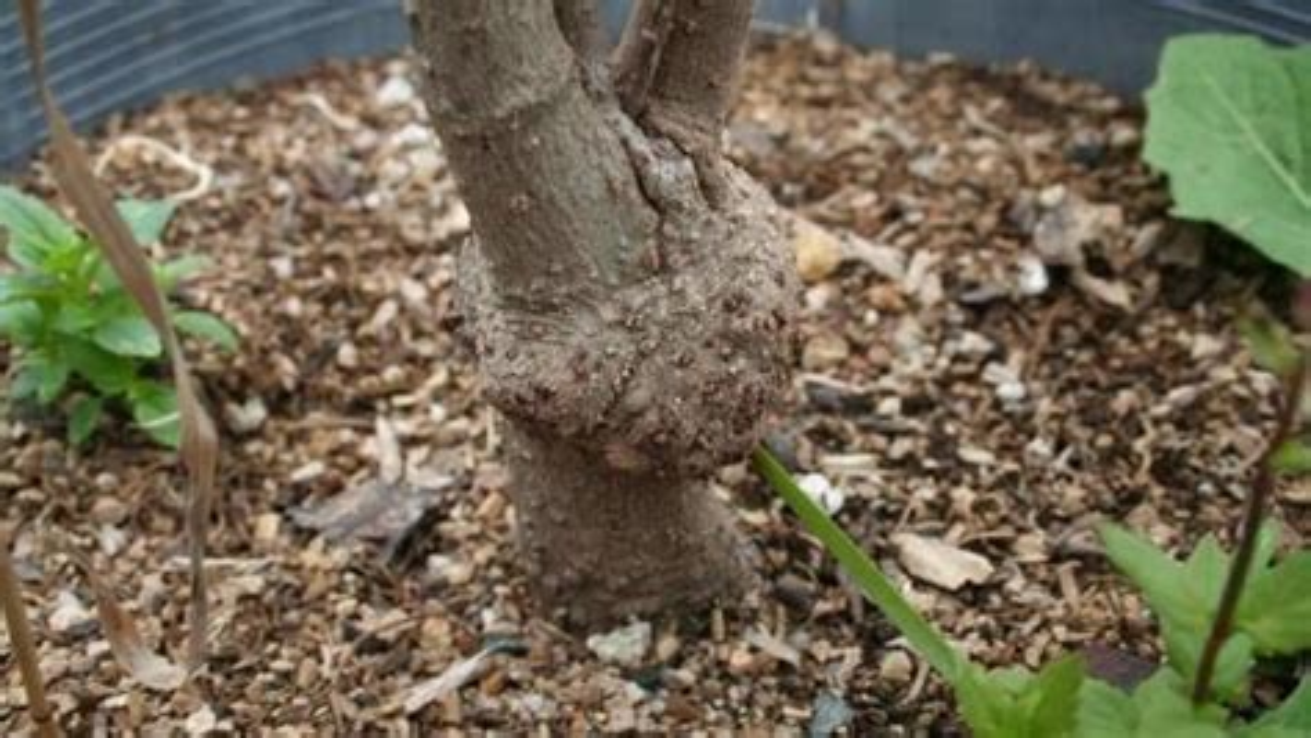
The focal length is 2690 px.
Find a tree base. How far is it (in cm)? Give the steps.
Position in the image: (618, 537)
Endpoints: (510, 490), (748, 587)
Span in pixels = √((748 − 510)² + (587 − 490)²) = 257 px
True span ≈ 5.4 cm
Distance from the camera = focal length × true span ÷ span in pixels = 2690 × 5.4 ÷ 257 = 56.5 cm
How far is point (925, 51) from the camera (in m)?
0.750
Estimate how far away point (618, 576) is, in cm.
56.6
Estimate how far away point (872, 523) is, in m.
0.597
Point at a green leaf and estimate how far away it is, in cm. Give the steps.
Position in the image: (864, 573)
Endpoints: (756, 449), (961, 678)
Span in pixels = √((961 − 756)² + (678 − 449)²) = 307 px
True span ≈ 5.9 cm
Distance from the camera = focal length × true span ÷ span in pixels = 2690 × 5.9 ÷ 307 = 51.7 cm
